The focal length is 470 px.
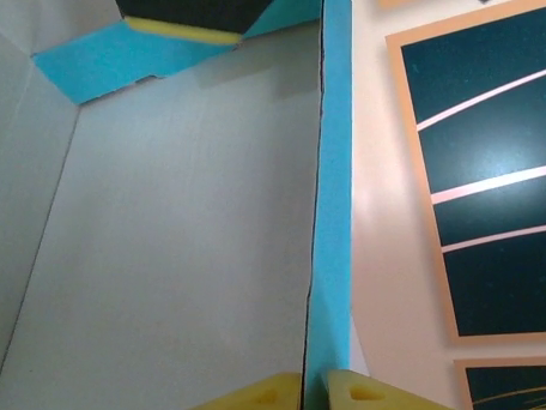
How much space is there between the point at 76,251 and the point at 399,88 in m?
0.318

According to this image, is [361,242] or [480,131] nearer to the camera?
[480,131]

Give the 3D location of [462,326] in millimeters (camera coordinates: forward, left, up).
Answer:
(488, -203, -130)

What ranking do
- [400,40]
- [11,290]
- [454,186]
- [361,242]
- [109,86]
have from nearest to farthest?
1. [11,290]
2. [109,86]
3. [400,40]
4. [454,186]
5. [361,242]

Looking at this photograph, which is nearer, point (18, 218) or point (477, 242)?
point (18, 218)

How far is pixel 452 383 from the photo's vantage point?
522mm

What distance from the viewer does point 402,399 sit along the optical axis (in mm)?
73

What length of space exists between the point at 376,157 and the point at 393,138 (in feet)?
0.080

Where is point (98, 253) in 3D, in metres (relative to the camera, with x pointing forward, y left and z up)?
(0.188, 0.068, -0.019)

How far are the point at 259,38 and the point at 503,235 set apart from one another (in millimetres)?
346

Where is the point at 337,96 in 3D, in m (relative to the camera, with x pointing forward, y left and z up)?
(0.125, -0.017, 0.028)

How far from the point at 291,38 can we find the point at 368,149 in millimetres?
274

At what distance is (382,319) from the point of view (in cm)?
51.8

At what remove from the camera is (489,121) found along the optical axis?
401mm

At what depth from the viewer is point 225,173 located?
0.176 m

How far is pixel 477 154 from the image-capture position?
0.415m

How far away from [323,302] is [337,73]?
0.064 metres

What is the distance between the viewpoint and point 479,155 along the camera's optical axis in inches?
16.32

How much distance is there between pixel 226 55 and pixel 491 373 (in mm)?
470

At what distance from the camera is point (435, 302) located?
48.8 cm

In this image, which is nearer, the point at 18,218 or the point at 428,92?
the point at 18,218

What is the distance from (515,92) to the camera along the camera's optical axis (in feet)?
1.265

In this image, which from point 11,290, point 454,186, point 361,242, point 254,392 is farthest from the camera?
point 361,242
